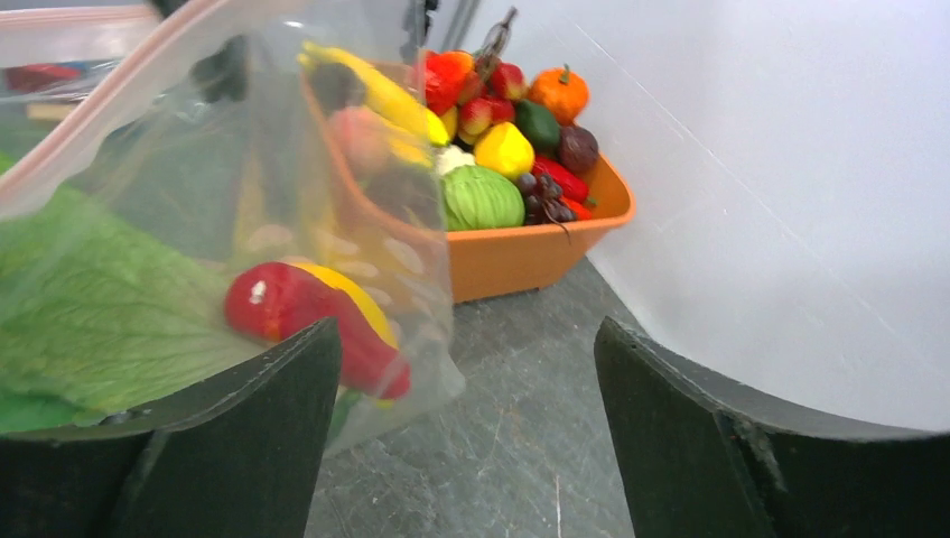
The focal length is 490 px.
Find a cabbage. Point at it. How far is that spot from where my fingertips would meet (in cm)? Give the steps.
Where the fingertips would meet: at (467, 325), depth ~ 15.0 cm
Cabbage: at (480, 195), depth ~ 44.7 cm
Forward = object depth - fingertip depth = 44.7 - 15.0 = 29.7 cm
Right of the fingertips ~ 0.8 cm
Down from the fingertips ~ -8.6 cm
Straight-line distance = sqrt(forward**2 + right**2 + down**2) = sqrt(29.7**2 + 0.8**2 + (-8.6)**2) = 30.9 cm
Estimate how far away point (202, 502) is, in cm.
7.2
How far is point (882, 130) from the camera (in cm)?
51.2
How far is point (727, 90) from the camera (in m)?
0.618
